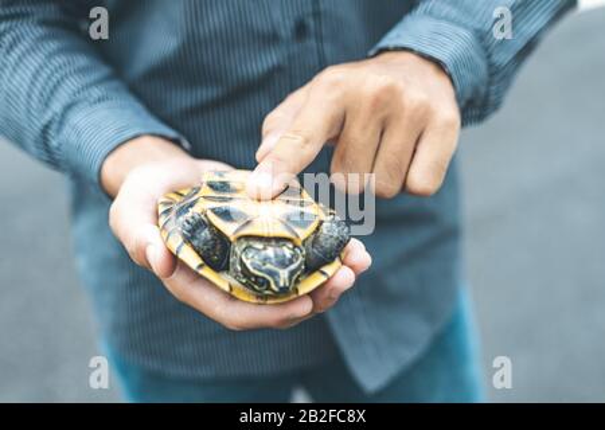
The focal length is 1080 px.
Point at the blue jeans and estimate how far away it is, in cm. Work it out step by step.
Pixel: (332, 379)
Edges: (125, 395), (477, 366)
Span in the image = √((477 − 125)² + (395 − 366)²) = 353 px
True span ≈ 29.1 cm
Distance from the camera = focal length × true span ÷ span in the image = 1080 × 29.1 ÷ 353 = 89.0 cm
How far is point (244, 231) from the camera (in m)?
0.716
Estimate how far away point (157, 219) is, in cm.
73.8
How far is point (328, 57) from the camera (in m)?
0.793
